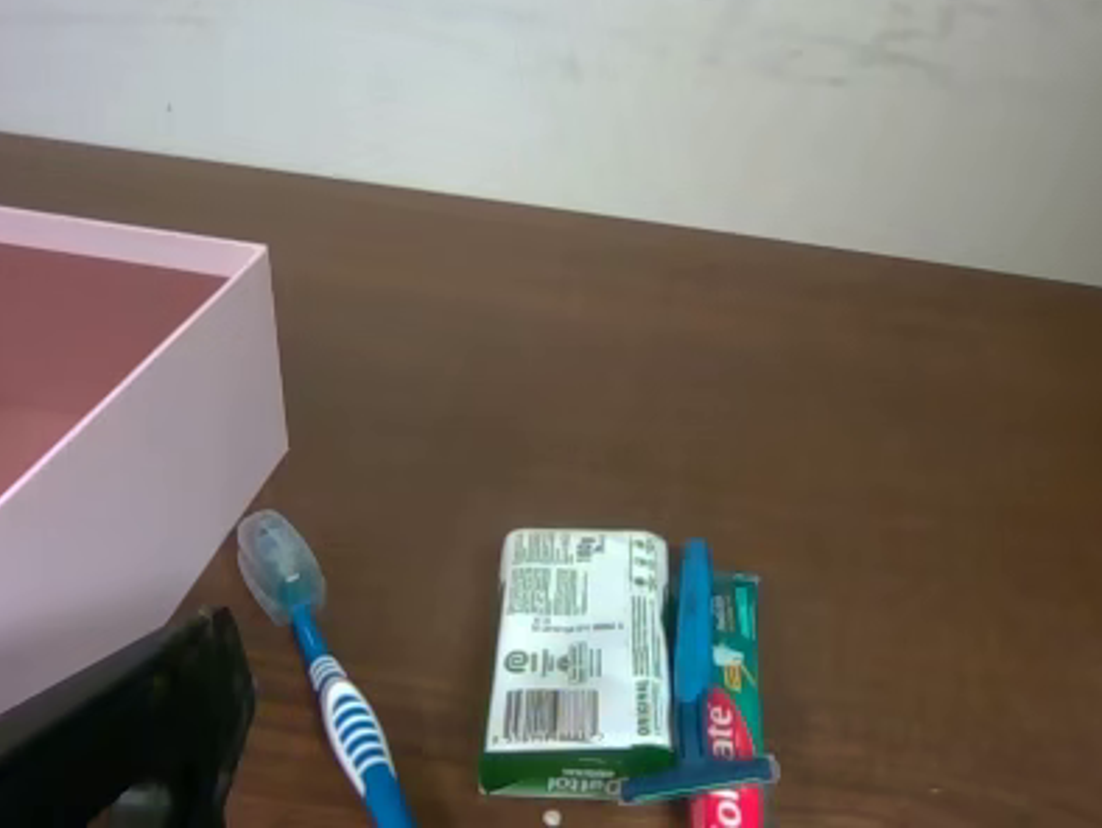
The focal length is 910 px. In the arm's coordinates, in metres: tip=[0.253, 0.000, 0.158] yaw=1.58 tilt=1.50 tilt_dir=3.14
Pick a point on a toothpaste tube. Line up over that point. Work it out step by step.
Toothpaste tube: at (736, 745)
Going straight down, the gripper lands: below the image
Gap right in the image ~ 0.035 m
Gap up in the image ~ 0.097 m
Image right, in the arm's axes = (cos(yaw), sin(yaw)) = (cos(1.58), sin(1.58)) = (-0.009, 1.000)
Image up, in the arm's axes = (-sin(yaw), cos(yaw)) = (-1.000, -0.009)
Move = gap right * image right + gap up * image up = 0.035 * (-0.009, 1.000) + 0.097 * (-1.000, -0.009) = (-0.097, 0.034) m
Target = tip + move = (0.253, 0.000) + (-0.097, 0.034) = (0.156, 0.034) m
Distance to move = sqrt((-0.097)**2 + 0.034**2) = 0.103 m
Already lined up (within 0.02 m)? 0.103 >= 0.02, so no
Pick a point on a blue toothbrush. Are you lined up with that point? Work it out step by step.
Blue toothbrush: at (278, 563)
Going straight down, the gripper lands: below the image
Gap right in the image ~ -0.112 m
Gap up in the image ~ 0.150 m
Image right, in the arm's axes = (cos(yaw), sin(yaw)) = (cos(1.58), sin(1.58)) = (-0.009, 1.000)
Image up, in the arm's axes = (-sin(yaw), cos(yaw)) = (-1.000, -0.009)
Move = gap right * image right + gap up * image up = -0.112 * (-0.009, 1.000) + 0.150 * (-1.000, -0.009) = (-0.149, -0.113) m
Target = tip + move = (0.253, 0.000) + (-0.149, -0.113) = (0.104, -0.113) m
Distance to move = sqrt((-0.149)**2 + (-0.113)**2) = 0.187 m
Lined up (within 0.02 m)? 0.187 >= 0.02, so no
